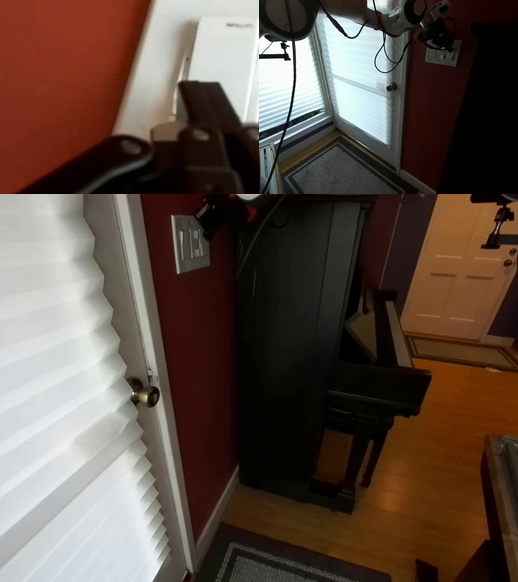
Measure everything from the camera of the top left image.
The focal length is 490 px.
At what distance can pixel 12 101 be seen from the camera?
0.713 ft

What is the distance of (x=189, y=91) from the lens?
0.521 ft

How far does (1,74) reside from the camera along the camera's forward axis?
0.226 metres

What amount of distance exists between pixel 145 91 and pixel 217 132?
59 mm

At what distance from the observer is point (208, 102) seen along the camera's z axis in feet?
0.496

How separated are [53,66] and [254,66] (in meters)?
0.090

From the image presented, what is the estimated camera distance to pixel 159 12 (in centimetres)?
20.1

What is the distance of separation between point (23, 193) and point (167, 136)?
5.6 cm

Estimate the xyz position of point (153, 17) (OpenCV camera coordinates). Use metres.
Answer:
(0.010, -0.033, 0.201)

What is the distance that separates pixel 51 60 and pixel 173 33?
0.059 m

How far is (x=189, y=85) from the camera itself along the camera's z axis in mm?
163

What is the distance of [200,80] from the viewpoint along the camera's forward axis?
6.99 inches

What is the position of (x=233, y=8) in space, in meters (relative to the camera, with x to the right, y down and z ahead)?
(0.040, -0.035, 0.190)

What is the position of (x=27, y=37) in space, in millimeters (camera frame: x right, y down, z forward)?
(-49, -29, 230)

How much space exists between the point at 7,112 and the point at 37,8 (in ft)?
0.179

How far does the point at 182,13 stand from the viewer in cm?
19.7

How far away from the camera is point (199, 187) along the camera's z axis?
100 mm
